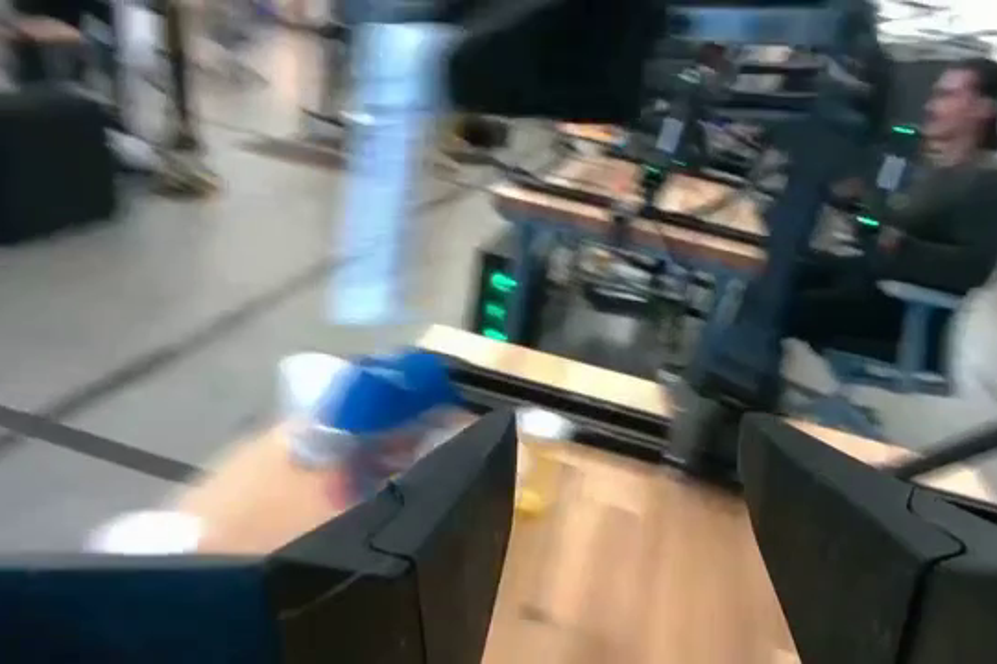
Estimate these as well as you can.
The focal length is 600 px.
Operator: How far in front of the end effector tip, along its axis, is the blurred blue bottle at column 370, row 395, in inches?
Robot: 6.7 inches
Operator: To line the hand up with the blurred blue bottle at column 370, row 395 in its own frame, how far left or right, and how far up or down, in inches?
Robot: 4.6 inches to the left, then 2.8 inches down
